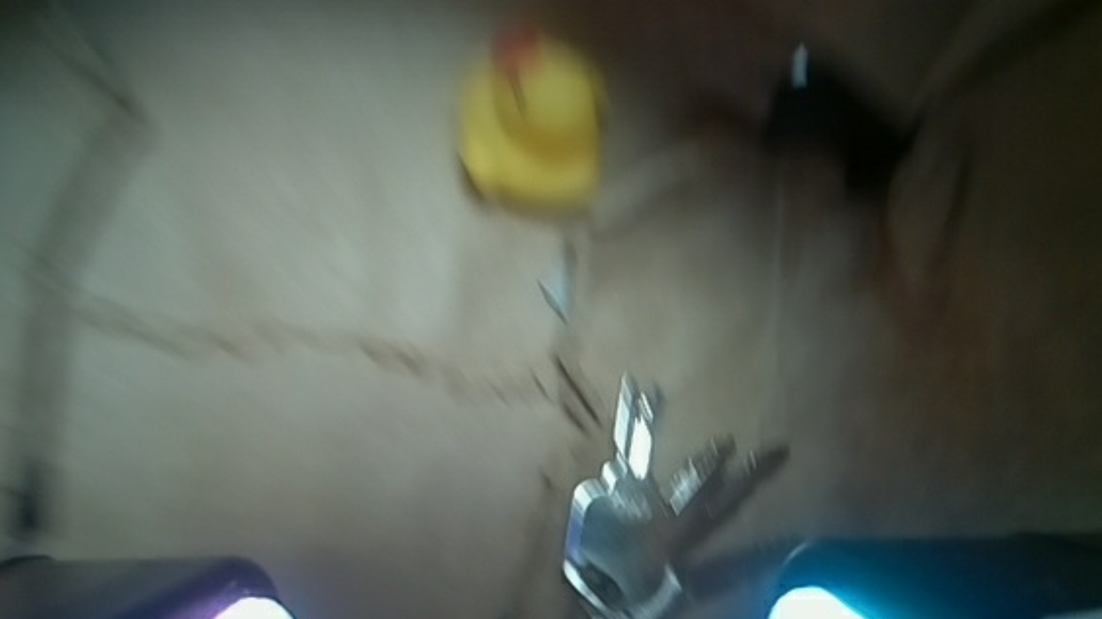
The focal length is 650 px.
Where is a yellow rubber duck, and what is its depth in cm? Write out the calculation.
Pixel: (532, 125)
Edges: (457, 118), (599, 126)
Size in pixels = sqrt((599 - 457)^2 + (126 - 118)^2) = 142 px
True size ≈ 2.9 cm
Distance = focal length * true size / size in pixels = 650 * 2.9 / 142 = 13.3 cm
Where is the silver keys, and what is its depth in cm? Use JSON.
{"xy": [632, 520], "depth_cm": 14.6}
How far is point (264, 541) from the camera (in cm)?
12.8
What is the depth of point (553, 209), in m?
0.14
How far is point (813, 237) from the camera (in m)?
0.15
